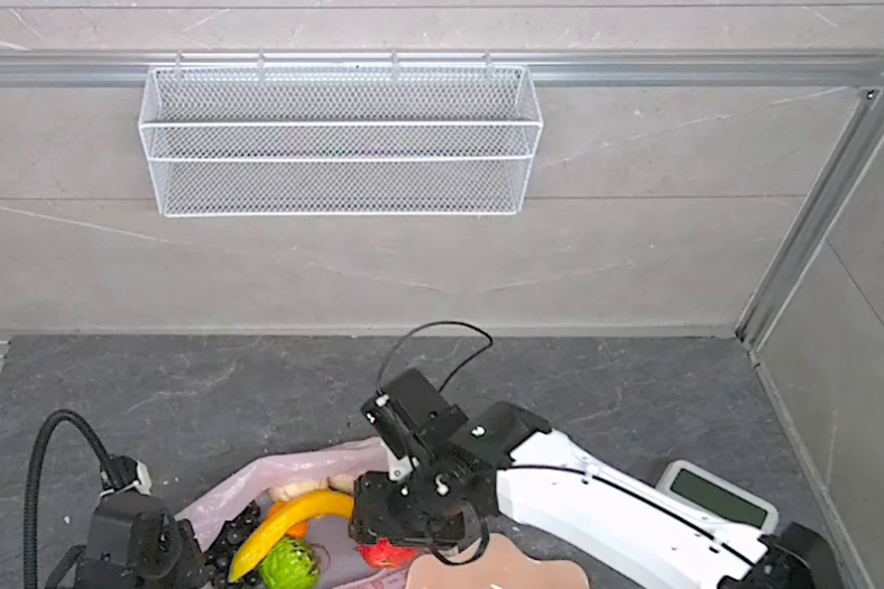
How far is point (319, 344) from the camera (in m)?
1.22
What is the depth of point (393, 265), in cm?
118.2
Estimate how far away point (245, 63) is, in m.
0.91
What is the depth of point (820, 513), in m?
1.09
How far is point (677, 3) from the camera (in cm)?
89.5
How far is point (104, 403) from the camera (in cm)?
115.4
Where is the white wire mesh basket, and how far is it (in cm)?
(488, 118), 93.9 cm
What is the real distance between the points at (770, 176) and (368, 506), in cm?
72.6
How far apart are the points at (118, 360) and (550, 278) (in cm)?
64.9
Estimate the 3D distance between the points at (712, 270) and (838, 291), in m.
0.17
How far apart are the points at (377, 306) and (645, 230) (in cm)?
38.9
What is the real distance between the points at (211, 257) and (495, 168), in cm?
40.9
